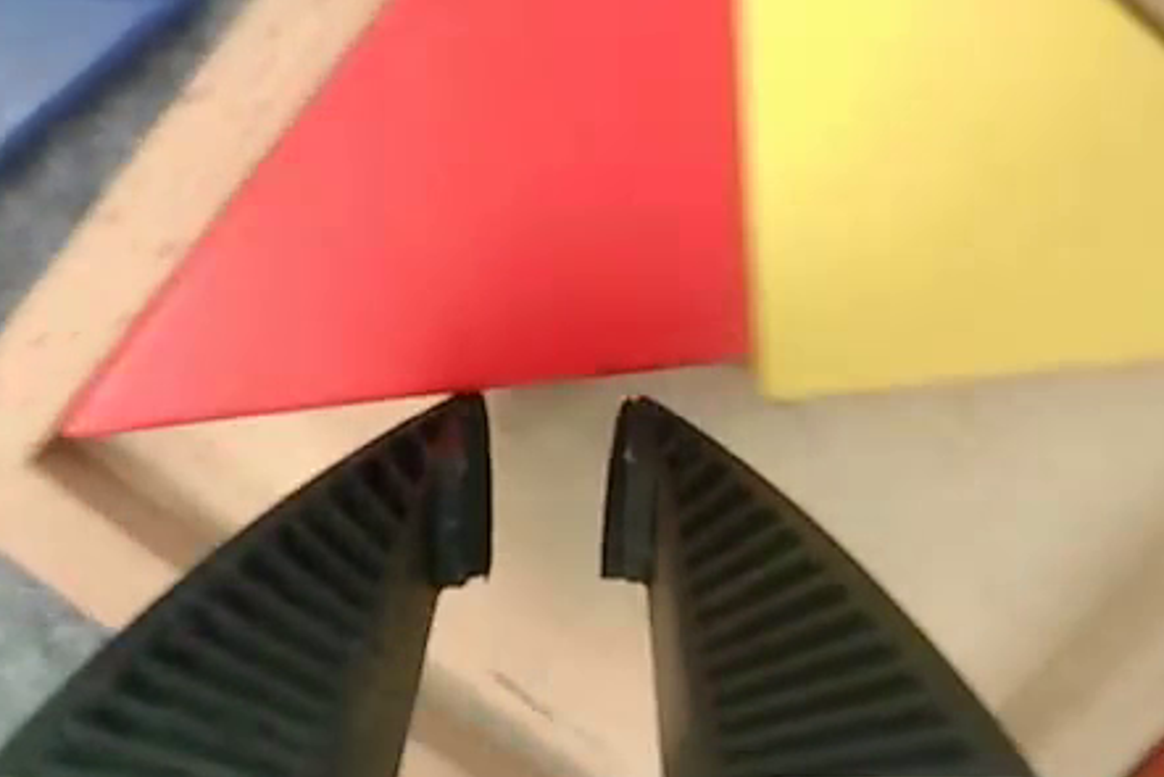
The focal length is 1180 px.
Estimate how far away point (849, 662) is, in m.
0.088
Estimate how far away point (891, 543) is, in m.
0.128
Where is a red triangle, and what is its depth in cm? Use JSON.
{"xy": [496, 206], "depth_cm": 11.1}
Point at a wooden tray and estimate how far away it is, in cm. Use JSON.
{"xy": [1094, 535], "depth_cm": 12.8}
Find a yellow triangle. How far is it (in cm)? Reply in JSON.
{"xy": [1002, 183], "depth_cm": 11.1}
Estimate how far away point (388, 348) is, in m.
0.114
